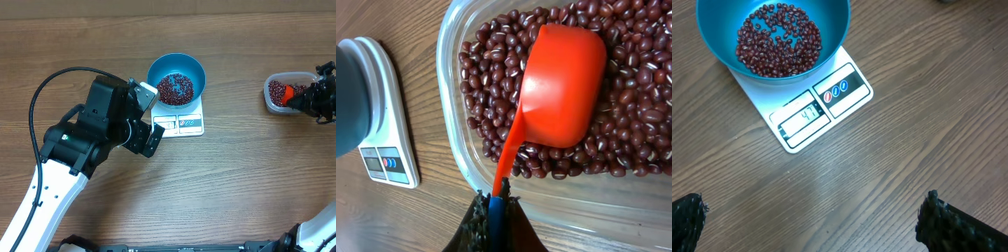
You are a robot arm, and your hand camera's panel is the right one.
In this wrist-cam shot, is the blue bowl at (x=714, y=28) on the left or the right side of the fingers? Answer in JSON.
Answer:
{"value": "left"}
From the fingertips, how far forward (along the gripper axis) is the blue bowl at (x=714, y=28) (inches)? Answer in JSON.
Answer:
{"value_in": 8.4}
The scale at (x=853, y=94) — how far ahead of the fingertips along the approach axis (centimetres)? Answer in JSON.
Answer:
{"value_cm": 24.2}
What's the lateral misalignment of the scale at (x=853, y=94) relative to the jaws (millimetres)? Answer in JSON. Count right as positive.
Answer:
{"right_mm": 54}
